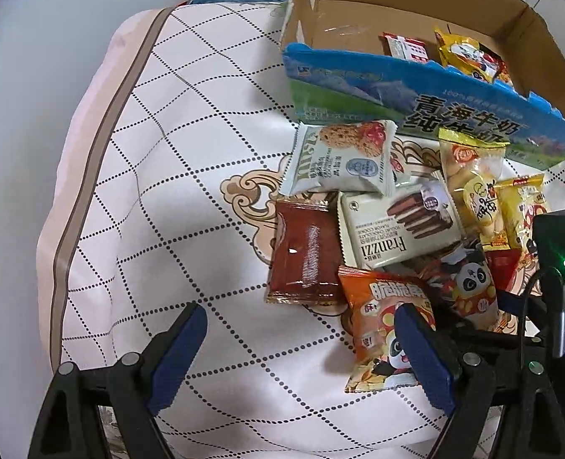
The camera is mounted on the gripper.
A string stretched from the spot at x=435, y=77 to the spot at x=255, y=38 would measure 21.5 centimeters.
A string stretched from the spot at x=166, y=387 to the spot at x=452, y=241 would measure 21.1 centimeters.
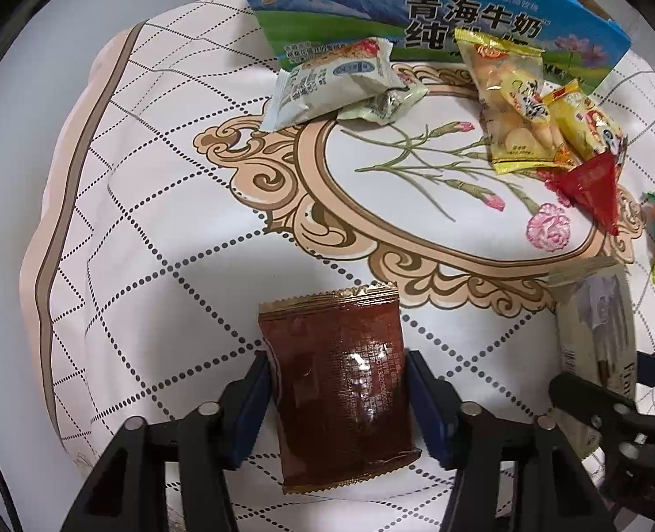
A string stretched from the spot at x=387, y=349 to the spot at x=249, y=273 would measure 7.0 centimeters.
A string stretched from the spot at x=377, y=292 to the spot at x=528, y=210 would measure 10.8 centimeters.
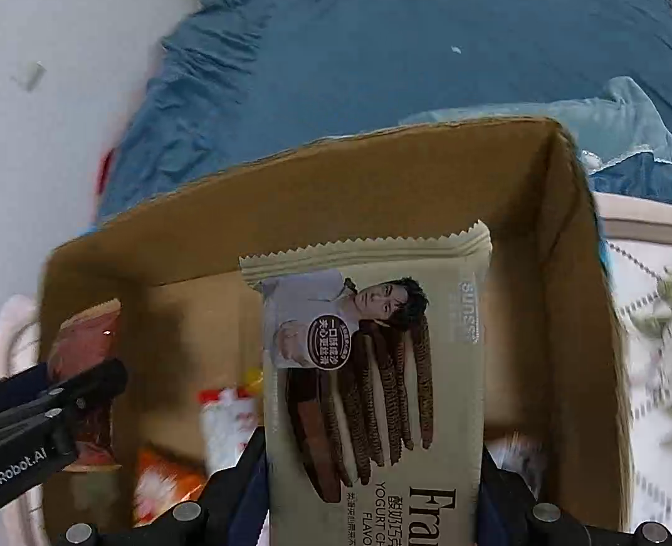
A string stretched from the spot at x=108, y=166 to the spot at x=82, y=249 would measure 80.9 centimeters.
A string stretched from the spot at x=145, y=155 to the spot at x=537, y=416 would measure 96.6 centimeters.
